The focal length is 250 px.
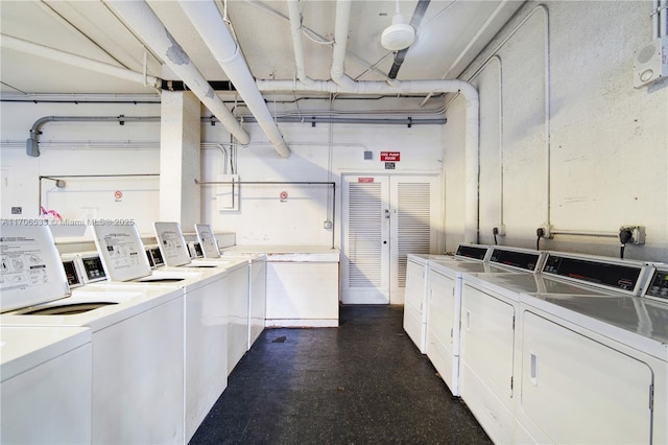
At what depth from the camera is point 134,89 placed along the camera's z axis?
3385 millimetres

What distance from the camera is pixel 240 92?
2.07 metres

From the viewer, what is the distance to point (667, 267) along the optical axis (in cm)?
102

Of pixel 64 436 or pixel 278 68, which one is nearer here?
pixel 64 436

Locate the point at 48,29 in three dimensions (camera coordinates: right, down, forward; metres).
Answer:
(-2.74, -1.85, 2.44)

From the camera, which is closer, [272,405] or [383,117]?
[272,405]

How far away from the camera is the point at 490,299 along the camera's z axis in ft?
4.59

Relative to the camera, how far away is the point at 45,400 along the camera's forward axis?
615 millimetres

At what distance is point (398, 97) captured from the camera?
3.66 meters

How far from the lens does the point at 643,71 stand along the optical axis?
125 centimetres

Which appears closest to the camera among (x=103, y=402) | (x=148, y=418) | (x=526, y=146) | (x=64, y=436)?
(x=64, y=436)

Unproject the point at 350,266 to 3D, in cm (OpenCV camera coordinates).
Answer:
(24, 65, 372)

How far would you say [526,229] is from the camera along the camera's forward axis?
212 cm

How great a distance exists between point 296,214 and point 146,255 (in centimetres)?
215

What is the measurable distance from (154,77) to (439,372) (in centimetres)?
391

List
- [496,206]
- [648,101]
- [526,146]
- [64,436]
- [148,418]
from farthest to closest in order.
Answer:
[496,206] > [526,146] > [648,101] > [148,418] > [64,436]

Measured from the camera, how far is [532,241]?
6.72 ft

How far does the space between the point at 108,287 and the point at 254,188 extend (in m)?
2.62

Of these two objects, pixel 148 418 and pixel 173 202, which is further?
pixel 173 202

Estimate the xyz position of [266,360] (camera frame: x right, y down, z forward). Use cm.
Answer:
(-58, 119, 218)

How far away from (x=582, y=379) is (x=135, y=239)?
2.31 meters

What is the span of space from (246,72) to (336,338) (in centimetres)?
253

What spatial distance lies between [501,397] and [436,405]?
20.4 inches
